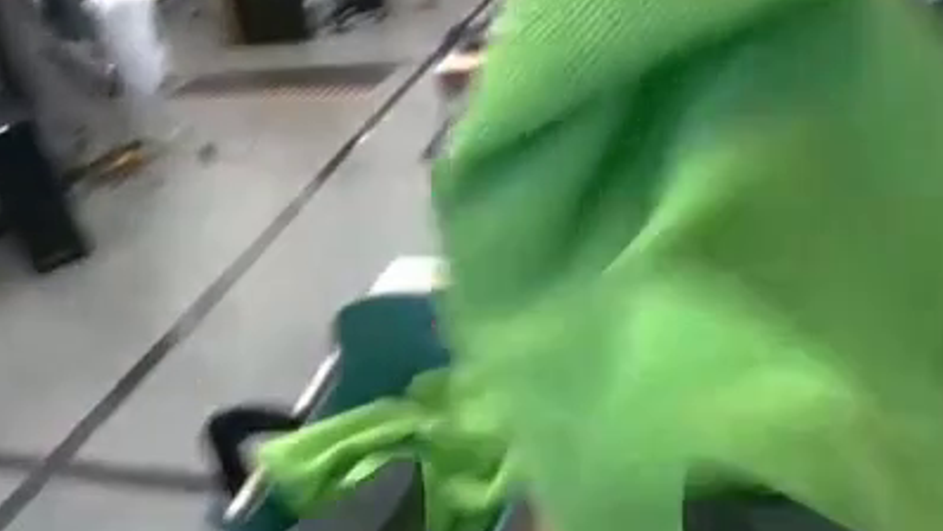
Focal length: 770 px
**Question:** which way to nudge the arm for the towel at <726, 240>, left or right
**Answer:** right

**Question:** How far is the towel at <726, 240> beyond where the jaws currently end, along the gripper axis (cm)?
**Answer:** 1.2

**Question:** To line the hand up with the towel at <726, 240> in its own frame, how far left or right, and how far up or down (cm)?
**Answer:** 2.3 right, 3.5 up

